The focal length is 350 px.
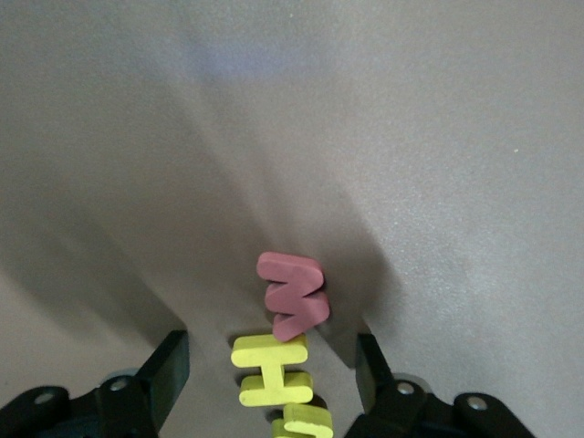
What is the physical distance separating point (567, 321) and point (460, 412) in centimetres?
7.6

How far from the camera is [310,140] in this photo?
0.123 metres

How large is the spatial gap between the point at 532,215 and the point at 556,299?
0.122 feet

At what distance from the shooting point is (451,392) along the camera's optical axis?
150 millimetres

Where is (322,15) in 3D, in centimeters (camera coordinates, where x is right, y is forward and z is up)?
(0.9, 11.2, 6.7)

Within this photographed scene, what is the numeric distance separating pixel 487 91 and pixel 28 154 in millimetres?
163

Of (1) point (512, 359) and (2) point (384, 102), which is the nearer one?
(2) point (384, 102)

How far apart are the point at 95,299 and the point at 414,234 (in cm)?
12.9

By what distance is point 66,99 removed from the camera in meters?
0.121

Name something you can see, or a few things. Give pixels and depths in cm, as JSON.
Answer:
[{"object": "pink W-shaped letter", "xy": [294, 296], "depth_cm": 13.2}]

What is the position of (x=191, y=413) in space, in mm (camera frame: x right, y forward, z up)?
(-46, 157, -86)

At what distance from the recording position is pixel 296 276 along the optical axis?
5.10 inches

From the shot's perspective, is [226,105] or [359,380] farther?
[359,380]

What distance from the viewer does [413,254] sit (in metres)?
0.134

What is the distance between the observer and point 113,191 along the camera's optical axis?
0.426 feet

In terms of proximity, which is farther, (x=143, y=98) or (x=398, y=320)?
(x=398, y=320)

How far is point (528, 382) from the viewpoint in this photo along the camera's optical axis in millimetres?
148

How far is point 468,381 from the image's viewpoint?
0.488 ft
